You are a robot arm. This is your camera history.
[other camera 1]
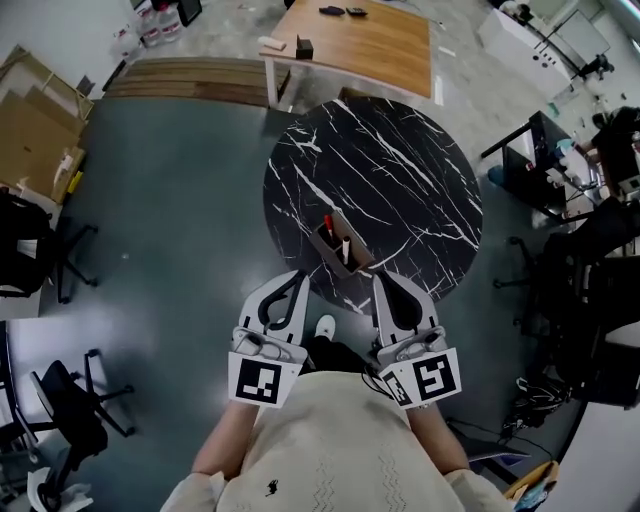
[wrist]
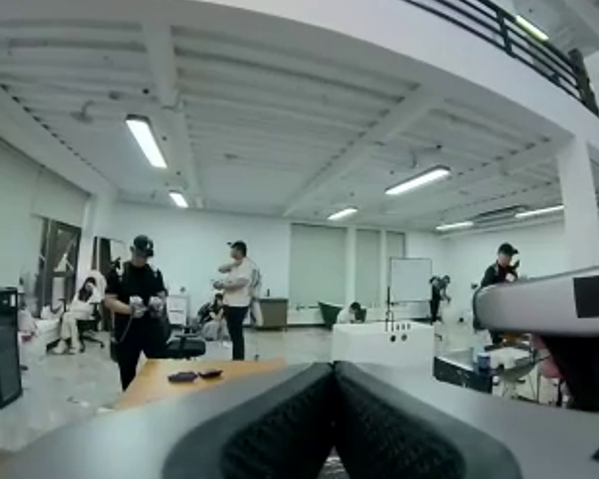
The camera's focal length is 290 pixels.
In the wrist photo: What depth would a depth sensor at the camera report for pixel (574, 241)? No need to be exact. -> 7 feet.
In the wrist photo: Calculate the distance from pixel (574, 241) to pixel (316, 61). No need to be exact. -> 10 feet.
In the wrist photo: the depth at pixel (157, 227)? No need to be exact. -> 21 feet.
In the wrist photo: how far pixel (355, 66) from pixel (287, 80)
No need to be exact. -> 2 feet.
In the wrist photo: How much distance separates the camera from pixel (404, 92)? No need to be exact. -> 8 feet.
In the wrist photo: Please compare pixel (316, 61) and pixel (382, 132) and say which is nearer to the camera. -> Pixel (316, 61).
